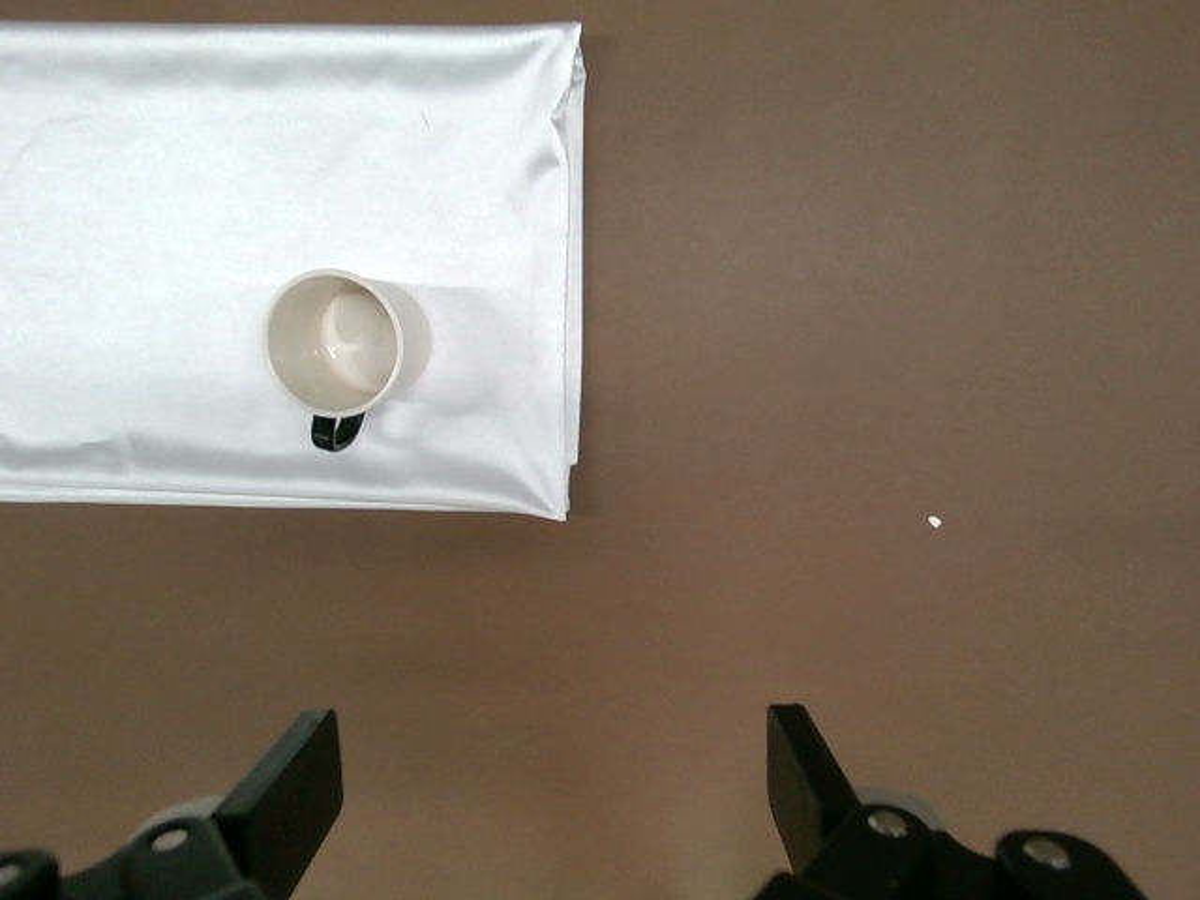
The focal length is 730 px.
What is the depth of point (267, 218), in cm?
53.6
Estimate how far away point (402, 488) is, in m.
0.56
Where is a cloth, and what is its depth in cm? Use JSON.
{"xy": [190, 167], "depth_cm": 53.1}
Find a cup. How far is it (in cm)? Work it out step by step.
Location: (347, 336)
Opposite edges: (289, 392), (395, 286)
Size in pixels = sqrt((395 - 289)^2 + (392 - 286)^2) = 150 px
True size: about 11.2 cm
Depth = focal length * true size / size in pixels = 730 * 11.2 / 150 = 54.5 cm
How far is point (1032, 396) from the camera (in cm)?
53.8
